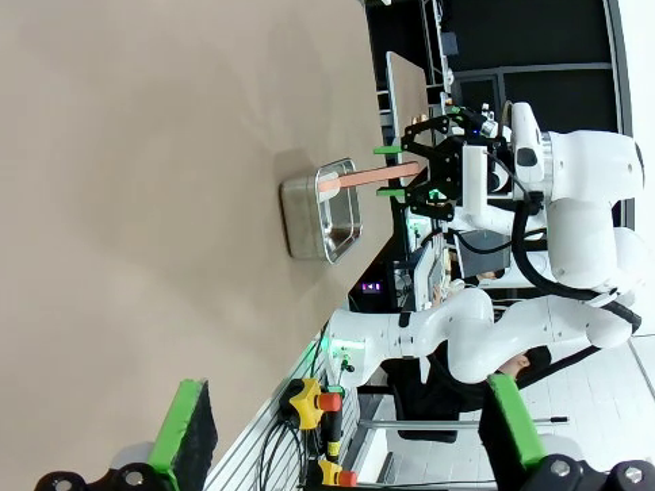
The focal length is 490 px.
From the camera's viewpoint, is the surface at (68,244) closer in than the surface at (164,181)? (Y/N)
Y.
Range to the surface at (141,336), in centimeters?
36.5
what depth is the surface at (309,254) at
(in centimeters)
63.0
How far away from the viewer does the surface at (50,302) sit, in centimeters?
28.2
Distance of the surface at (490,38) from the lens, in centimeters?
419.3
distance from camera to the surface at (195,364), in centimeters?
43.0
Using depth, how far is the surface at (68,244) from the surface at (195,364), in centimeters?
17.8
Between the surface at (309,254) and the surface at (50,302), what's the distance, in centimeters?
38.1
